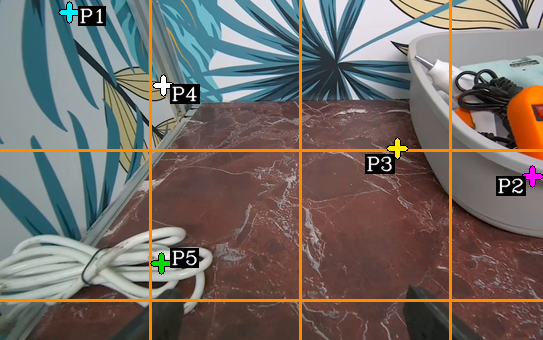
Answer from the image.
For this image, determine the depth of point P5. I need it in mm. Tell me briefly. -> It's roughly 220 mm from the lens.
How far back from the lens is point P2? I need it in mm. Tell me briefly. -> Maybe 145 mm.
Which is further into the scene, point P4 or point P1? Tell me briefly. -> That's point P4.
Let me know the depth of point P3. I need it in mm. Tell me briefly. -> Approximately 305 mm.
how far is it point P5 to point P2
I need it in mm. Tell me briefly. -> Estimated: 296 mm.
